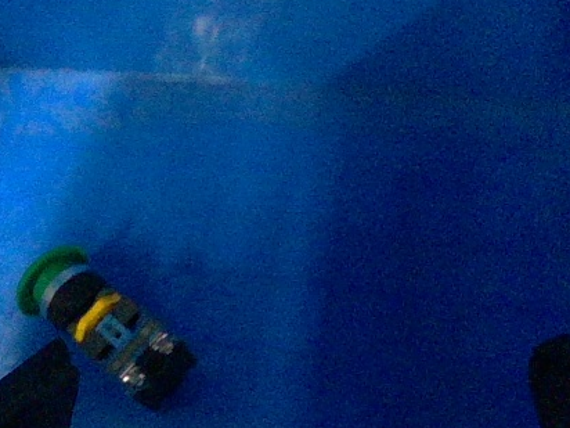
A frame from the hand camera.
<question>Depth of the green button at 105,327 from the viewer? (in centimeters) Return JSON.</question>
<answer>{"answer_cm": 21.3}</answer>
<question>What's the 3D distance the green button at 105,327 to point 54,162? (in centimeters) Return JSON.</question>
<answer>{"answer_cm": 12.8}</answer>
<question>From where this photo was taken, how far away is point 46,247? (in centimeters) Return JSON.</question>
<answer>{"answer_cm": 27.8}</answer>
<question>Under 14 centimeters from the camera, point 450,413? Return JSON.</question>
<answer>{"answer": false}</answer>
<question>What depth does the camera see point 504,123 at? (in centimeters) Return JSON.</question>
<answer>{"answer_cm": 28.9}</answer>
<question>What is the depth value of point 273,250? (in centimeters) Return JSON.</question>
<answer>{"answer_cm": 26.9}</answer>
